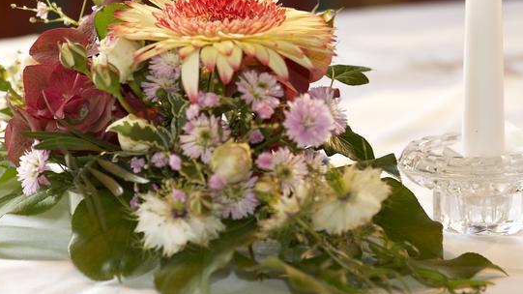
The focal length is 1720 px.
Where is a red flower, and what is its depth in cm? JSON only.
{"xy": [57, 96], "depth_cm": 87.9}
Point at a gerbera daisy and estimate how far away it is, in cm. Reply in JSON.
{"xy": [226, 33], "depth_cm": 84.4}
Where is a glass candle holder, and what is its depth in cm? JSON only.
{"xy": [483, 183], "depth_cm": 89.8}
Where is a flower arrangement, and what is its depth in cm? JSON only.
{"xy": [197, 125], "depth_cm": 83.3}
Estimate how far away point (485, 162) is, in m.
0.903
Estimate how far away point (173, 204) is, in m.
0.818
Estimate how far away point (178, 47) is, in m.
0.843
